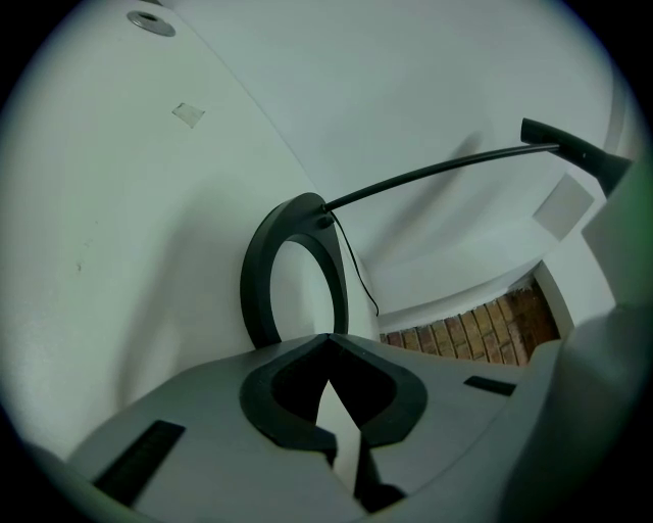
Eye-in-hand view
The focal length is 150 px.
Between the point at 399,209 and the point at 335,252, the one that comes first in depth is the point at 335,252.
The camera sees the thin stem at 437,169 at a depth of 0.129 metres.
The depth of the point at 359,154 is 0.224 metres.
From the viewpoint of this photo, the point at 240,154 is 0.112 metres away.
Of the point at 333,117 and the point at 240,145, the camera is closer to the point at 240,145.
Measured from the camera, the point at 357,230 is 0.351 metres away.
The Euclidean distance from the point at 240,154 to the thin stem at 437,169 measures 0.196 metres.
